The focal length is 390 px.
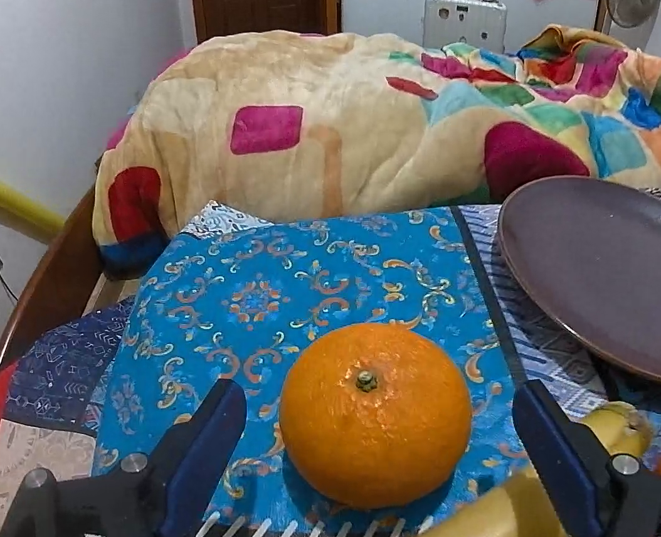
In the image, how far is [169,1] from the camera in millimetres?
1856

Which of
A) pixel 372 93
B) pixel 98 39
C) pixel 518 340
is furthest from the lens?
pixel 98 39

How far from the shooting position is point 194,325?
0.671ft

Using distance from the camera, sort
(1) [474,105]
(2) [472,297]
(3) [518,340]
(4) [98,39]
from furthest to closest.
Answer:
1. (4) [98,39]
2. (1) [474,105]
3. (2) [472,297]
4. (3) [518,340]

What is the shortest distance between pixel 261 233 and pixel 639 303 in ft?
0.812

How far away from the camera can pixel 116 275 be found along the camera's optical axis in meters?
0.525

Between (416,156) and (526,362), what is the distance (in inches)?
11.89

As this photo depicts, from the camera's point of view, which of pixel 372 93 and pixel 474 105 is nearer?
pixel 474 105

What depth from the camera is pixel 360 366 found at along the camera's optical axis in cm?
11.5

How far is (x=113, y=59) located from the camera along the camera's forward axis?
1406 mm

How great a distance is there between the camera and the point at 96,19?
1186mm

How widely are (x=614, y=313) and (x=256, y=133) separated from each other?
1.407 feet

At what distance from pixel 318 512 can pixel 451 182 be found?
359 mm

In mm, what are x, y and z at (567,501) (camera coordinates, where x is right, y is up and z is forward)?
(50, -51, 61)

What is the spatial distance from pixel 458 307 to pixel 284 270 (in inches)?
4.01

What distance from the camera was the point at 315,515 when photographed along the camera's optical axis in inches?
4.85

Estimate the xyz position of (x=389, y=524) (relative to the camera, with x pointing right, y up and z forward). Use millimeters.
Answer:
(19, -94, 118)

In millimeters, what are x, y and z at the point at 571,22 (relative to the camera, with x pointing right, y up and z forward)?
(1252, 1376, 1481)

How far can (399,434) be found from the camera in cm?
10.2

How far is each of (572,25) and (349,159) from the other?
2.053 m

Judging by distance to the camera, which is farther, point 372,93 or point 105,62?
point 105,62

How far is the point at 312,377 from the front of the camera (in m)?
0.118

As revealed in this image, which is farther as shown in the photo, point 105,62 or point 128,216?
point 105,62
